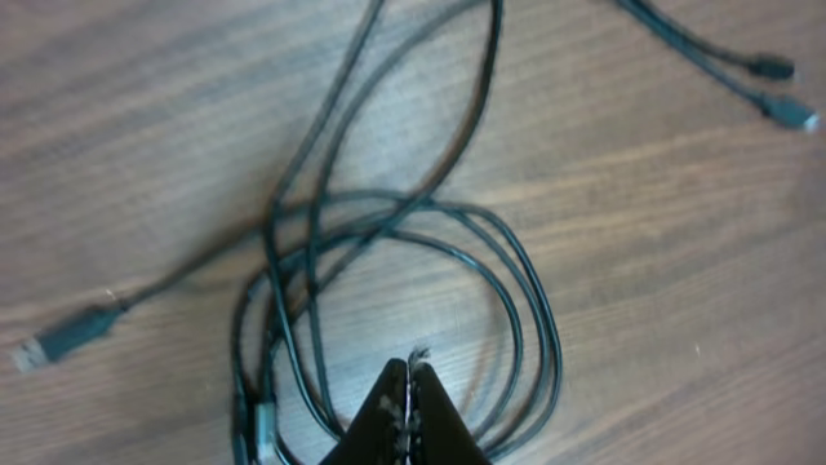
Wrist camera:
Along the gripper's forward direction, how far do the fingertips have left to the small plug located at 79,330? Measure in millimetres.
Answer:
Measured along the approach axis, the fingertips are short of the small plug located at 79,330 by 84 millimetres.
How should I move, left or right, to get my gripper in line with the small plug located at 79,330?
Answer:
In the photo, the small plug located at 79,330 is found to the left of the gripper.
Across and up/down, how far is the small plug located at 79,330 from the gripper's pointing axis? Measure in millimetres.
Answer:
Aligning the claw with the small plug located at 79,330 in the gripper's own frame takes 157 millimetres to the left and 54 millimetres down.
